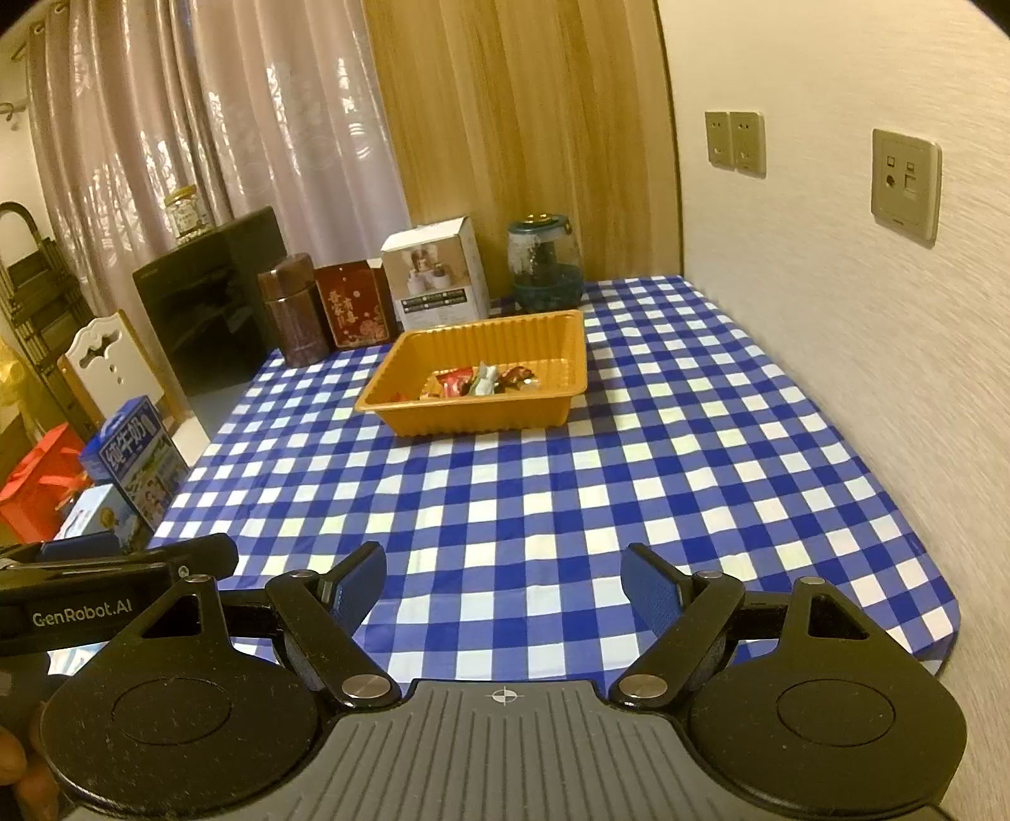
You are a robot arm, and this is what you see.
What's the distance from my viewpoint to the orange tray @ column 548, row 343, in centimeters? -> 67.0 cm
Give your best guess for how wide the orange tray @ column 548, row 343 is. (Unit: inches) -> 10.9 in
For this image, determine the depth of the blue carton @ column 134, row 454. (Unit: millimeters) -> 851 mm
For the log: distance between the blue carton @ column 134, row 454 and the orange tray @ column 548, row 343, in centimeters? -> 95.7 cm
